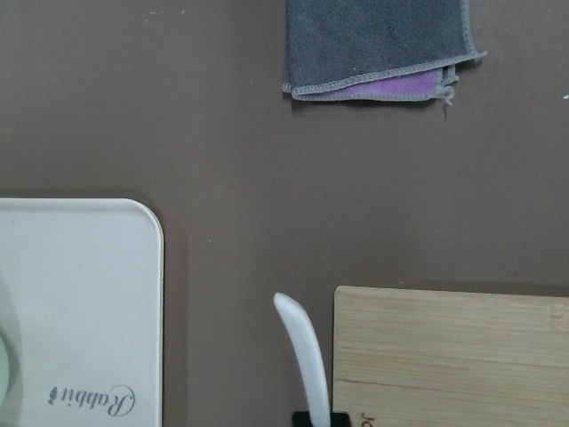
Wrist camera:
Prompt: What is the depth separation between the white spoon located at (302, 355) and the folded grey cloth located at (372, 44), the farther of the two? Tell me briefly.
Response: by 11cm

Prompt: In this image, which is closer: pixel (469, 178) or pixel (199, 14)? Answer in a sentence.
Response: The closer one is pixel (469, 178).

Prompt: How far does the camera sit from pixel (182, 301)? Answer in a sentence.
Response: That's 34cm.

Prompt: How far apart, point to point, are the folded grey cloth located at (372, 44) and the white spoon located at (302, 355)? Tell me briefly.
Response: Somewhere around 22cm.

Prompt: depth of pixel (332, 218)
Answer in a sentence.
Response: It's roughly 31cm from the lens.

Prompt: Pixel (255, 234) — depth? Answer in a sentence.
Response: It's roughly 32cm from the lens.

